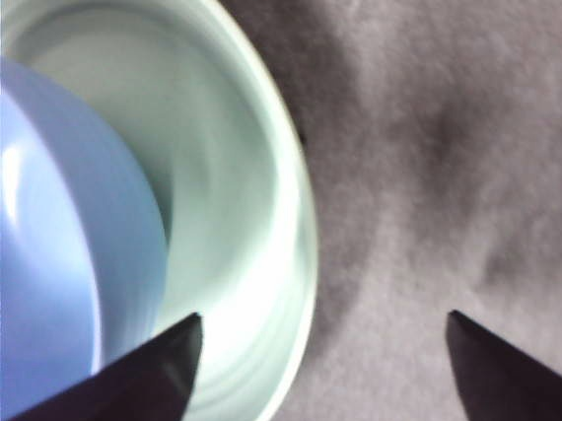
**What is the full left/right, up/down, forward/back move of the jaws toward the bowl at (84, 249), in centimetres? Just the number. Positive means right and down and forward.**
-5.8, -2.7, -0.7

**I need the offset from my fingertips to the plate at (154, 55) along my own left/right, up/down and forward/back axes. [centimetres] Just the number. Use signs: + is right and down and forward.**
-6.1, -6.9, 6.7

